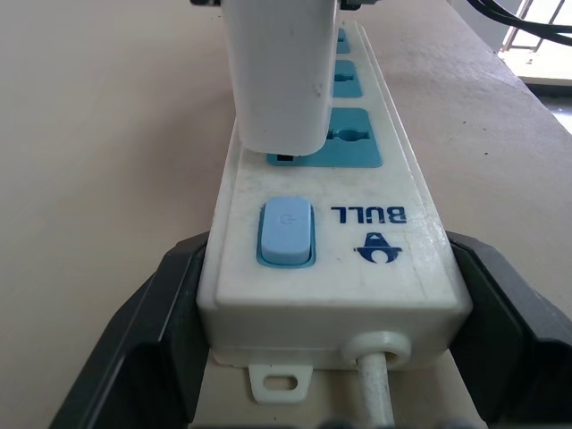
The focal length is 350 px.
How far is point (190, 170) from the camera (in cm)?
14.7
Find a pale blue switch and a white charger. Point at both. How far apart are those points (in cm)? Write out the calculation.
Pale blue switch: pixel (286, 232), depth ≈ 7.9 cm
White charger: pixel (279, 72), depth ≈ 7.5 cm
Difference across the image ≈ 3.4 cm
Depth difference = 7.9 - 7.5 = 0.4 cm
Straight-line distance = √(difference across the image² + depth difference²) = √(3.4² + 0.4²) = 3.4 cm
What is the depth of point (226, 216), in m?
0.087
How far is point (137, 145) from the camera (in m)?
0.157
